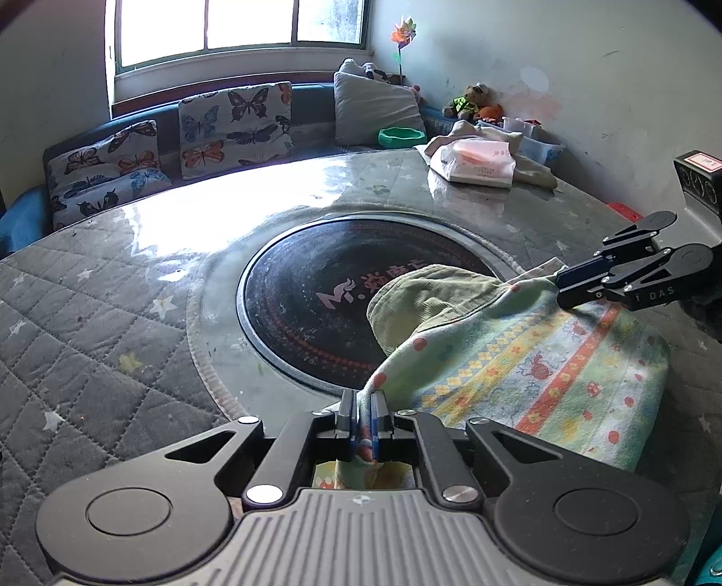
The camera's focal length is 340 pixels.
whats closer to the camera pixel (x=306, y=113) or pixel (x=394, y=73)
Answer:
pixel (x=306, y=113)
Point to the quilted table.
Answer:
(x=90, y=316)
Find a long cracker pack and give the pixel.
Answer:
not found
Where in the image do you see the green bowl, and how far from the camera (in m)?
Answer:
(x=402, y=135), 1.75 m
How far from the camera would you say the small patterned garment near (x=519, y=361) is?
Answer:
0.19 m
